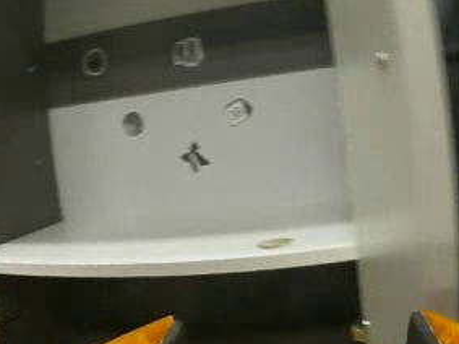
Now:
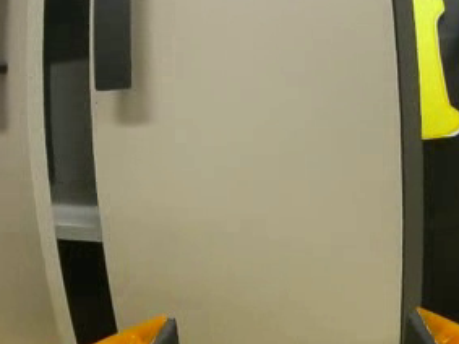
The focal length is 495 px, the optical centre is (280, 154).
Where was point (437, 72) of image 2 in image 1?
hidden
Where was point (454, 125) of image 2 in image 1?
hidden
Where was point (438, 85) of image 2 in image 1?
hidden
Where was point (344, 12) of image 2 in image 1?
moved
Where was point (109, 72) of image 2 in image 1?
moved
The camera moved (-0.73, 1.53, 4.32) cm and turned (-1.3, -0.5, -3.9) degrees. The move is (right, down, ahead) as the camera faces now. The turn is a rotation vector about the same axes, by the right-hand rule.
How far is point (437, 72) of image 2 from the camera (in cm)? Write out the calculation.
Same point in image 1: hidden, so can't triangulate
Depth ≈ 78.0 cm
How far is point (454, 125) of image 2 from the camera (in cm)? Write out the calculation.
Same point in image 1: hidden, so can't triangulate
Depth ≈ 79.5 cm
